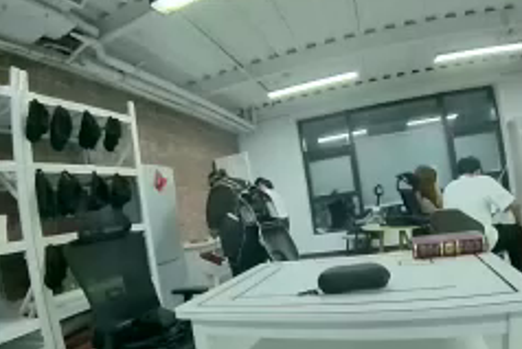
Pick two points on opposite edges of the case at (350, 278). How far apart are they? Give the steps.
Physical size ≈ 16.6 cm
Edges: (318, 282), (390, 274)
Size in the image = √((390 − 318)² + (282 − 274)²) = 72 px
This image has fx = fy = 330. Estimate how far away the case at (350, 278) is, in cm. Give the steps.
Distance = focal length × physical size / size in the image = 330 × 16.6 / 72 = 76.1 cm
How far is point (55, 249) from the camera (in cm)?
169.8
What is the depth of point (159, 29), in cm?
301.6
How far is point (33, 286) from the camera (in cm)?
163.8
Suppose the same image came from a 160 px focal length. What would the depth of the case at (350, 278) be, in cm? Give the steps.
Distance = focal length × physical size / size in the image = 160 × 16.6 / 72 = 36.9 cm
